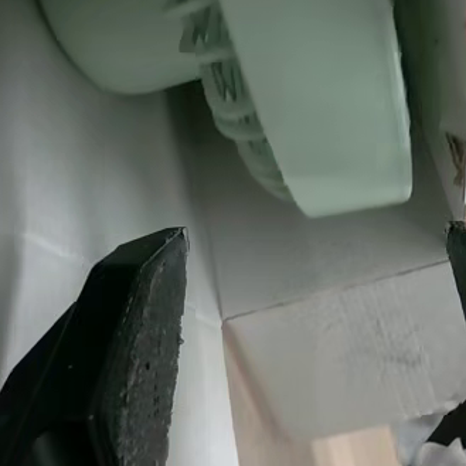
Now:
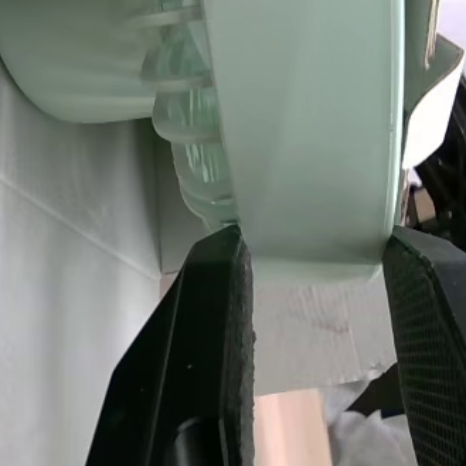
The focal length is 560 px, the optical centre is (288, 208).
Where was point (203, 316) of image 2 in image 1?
on the gripper
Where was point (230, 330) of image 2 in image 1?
on the gripper
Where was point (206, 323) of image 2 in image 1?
on the gripper
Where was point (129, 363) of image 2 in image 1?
on the gripper
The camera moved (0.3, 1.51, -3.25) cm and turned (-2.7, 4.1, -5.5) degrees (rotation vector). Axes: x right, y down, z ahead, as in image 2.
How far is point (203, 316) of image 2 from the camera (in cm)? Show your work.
Match in image 1: it moves with the camera, so can't triangulate
Depth ~ 7.0 cm
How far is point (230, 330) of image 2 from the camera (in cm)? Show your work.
Match in image 1: it moves with the camera, so can't triangulate
Depth ~ 6.8 cm
